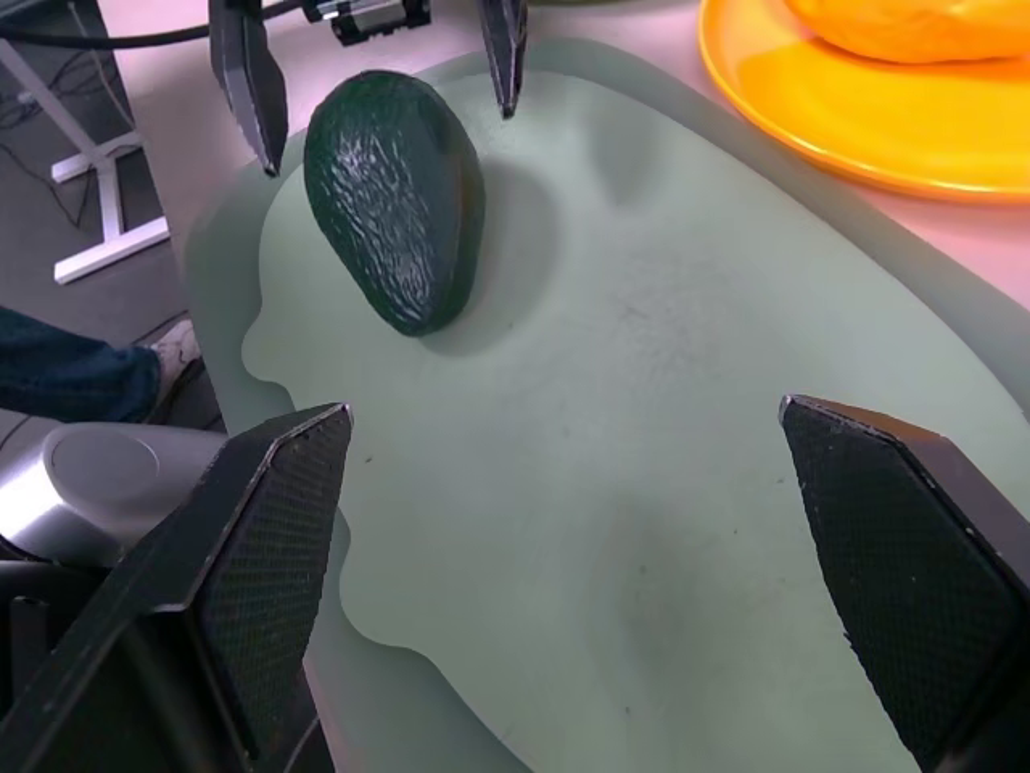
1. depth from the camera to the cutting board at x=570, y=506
17.2 cm
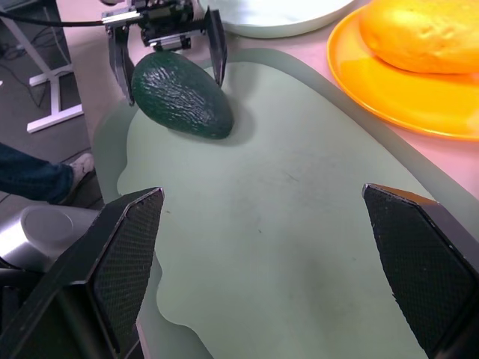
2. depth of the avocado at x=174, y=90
21.5 cm
